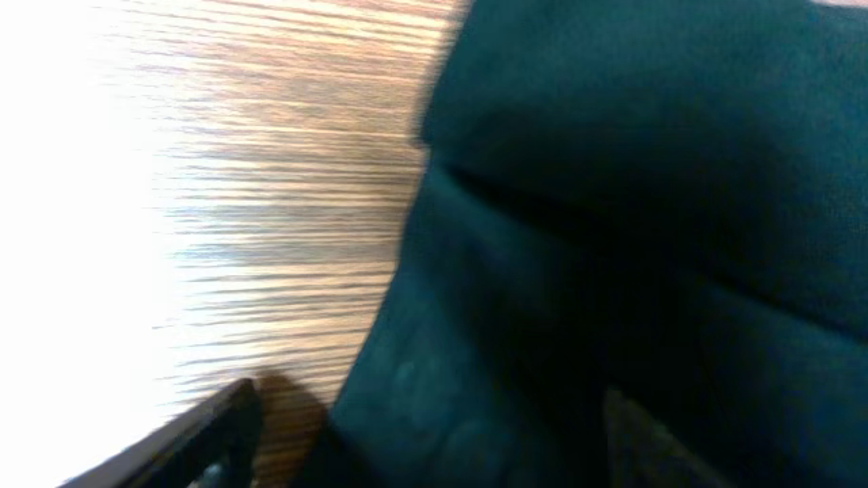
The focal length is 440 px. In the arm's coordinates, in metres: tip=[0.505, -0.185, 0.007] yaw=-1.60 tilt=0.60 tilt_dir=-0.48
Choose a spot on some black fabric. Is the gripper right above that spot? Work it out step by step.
Black fabric: pixel (634, 246)
Spot straight below the gripper: (419, 389)
Gap right in the image ≈ 0.057 m
Gap up in the image ≈ 0.036 m
Image right, in the arm's axes = (cos(yaw), sin(yaw)) = (cos(-1.60), sin(-1.60)) = (-0.029, -1.000)
Image up, in the arm's axes = (-sin(yaw), cos(yaw)) = (1.000, -0.029)
Move = gap right · image right + gap up · image up = 0.057 · (-0.029, -1.000) + 0.036 · (1.000, -0.029) = (0.034, -0.058) m
Target = tip + move = (0.505, -0.185) + (0.034, -0.058) = (0.539, -0.243) m
Distance to move = √(0.034² + (-0.058)²) = 0.067 m
Lined up (within 0.02 m)? 0.067 ≥ 0.02, so no
